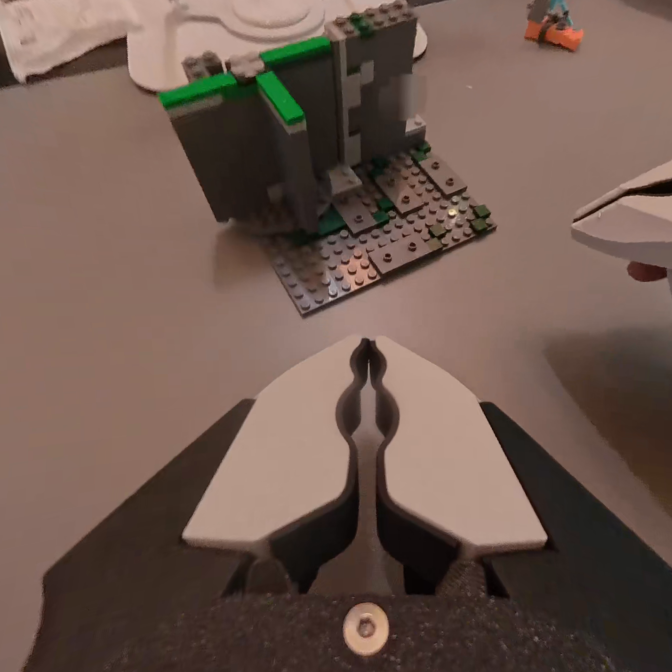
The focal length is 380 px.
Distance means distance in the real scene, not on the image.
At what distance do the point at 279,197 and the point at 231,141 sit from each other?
0.041m

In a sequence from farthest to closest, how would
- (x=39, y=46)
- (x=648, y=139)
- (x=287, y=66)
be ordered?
1. (x=39, y=46)
2. (x=648, y=139)
3. (x=287, y=66)

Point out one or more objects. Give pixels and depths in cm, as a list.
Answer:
- shared lego build (326,150): 23.2 cm
- grey table (68,258): 23.0 cm

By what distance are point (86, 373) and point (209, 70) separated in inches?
5.90

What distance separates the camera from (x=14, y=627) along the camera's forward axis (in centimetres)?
14.4

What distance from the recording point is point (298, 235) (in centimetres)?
22.8

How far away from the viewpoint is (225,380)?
7.42 inches

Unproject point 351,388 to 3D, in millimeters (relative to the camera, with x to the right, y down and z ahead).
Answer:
(5, 14, 99)

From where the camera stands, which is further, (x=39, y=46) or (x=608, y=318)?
(x=39, y=46)

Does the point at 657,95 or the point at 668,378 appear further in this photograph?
the point at 657,95

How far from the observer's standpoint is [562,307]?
19.8 cm

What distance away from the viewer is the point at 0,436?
0.595 ft

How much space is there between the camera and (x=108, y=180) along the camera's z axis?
0.259 metres

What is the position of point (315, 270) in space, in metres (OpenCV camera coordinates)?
(-0.010, -0.034, 0.213)

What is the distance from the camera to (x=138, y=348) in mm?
200

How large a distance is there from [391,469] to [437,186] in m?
0.210

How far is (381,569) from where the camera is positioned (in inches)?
5.66

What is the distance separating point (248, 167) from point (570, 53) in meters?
0.295
